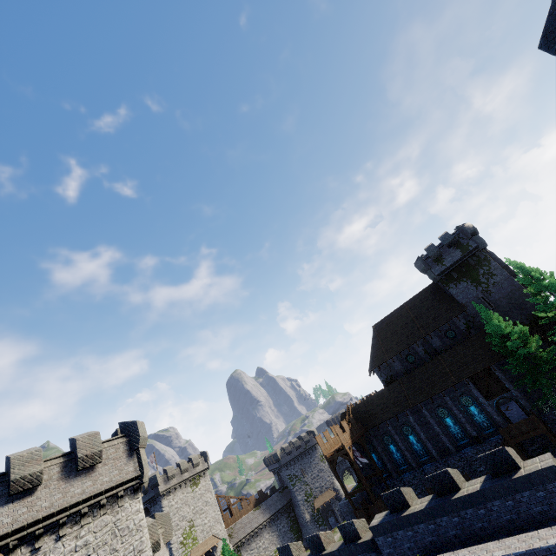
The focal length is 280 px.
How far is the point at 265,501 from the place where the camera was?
5653 cm

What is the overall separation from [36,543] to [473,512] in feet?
71.7

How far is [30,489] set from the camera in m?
15.2

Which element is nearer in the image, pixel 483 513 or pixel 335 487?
pixel 483 513

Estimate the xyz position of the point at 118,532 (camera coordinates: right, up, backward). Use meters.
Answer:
(-9.52, -15.18, -16.61)

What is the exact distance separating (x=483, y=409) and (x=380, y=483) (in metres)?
16.1

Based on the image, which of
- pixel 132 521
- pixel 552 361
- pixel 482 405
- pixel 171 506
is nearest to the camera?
pixel 132 521

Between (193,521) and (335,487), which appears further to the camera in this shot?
(335,487)

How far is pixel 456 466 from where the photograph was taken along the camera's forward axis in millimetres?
30500

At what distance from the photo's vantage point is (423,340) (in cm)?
3650

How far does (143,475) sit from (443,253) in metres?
38.9

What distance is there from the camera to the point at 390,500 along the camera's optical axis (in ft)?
52.2

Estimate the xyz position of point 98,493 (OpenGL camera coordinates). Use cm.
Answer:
(-1087, -1303, -1684)

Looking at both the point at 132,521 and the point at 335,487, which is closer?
the point at 132,521

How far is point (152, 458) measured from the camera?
169 feet

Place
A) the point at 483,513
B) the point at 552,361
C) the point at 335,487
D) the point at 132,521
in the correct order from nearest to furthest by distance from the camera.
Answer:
1. the point at 483,513
2. the point at 132,521
3. the point at 552,361
4. the point at 335,487

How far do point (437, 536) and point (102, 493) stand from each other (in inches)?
746

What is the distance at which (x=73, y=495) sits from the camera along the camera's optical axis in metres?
16.1

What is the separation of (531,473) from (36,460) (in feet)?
81.9

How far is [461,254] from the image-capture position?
34.9 m

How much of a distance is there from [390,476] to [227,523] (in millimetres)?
35797

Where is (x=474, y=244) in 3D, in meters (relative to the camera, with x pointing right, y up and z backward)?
(24.15, 4.11, -34.12)

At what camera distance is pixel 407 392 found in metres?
35.2
